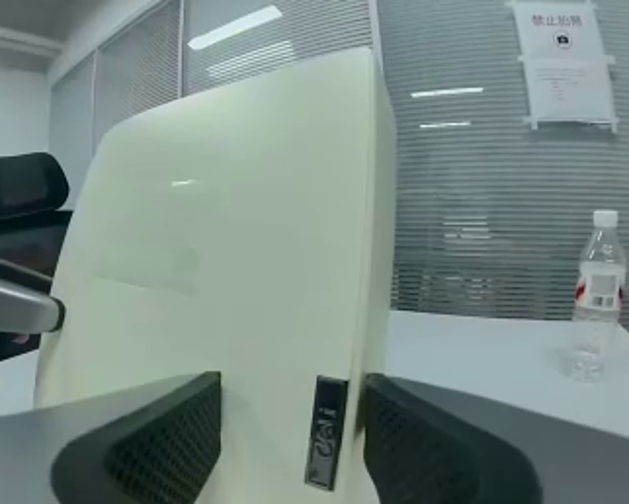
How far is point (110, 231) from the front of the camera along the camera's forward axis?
125 mm

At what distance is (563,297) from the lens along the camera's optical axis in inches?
34.41

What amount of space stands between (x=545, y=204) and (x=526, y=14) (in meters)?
0.672

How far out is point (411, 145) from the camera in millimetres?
1007

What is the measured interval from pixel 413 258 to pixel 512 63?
30.84 inches

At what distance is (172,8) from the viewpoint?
134.9 cm

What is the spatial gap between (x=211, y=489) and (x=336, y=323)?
0.267 feet

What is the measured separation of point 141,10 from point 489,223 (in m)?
2.354

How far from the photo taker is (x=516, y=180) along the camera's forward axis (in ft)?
2.900

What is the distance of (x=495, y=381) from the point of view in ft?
1.159

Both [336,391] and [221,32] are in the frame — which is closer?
[336,391]

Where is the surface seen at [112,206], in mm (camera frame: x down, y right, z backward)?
(-22, -101, -128)

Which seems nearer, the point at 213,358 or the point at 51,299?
the point at 213,358

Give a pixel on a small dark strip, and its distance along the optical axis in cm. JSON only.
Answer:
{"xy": [331, 434], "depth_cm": 8.2}

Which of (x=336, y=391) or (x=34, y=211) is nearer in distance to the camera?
(x=336, y=391)

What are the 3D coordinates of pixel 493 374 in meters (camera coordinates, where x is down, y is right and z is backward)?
(0.173, 0.252, -0.372)

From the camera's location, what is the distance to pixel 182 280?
0.354 ft

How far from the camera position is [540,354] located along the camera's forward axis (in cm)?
39.9
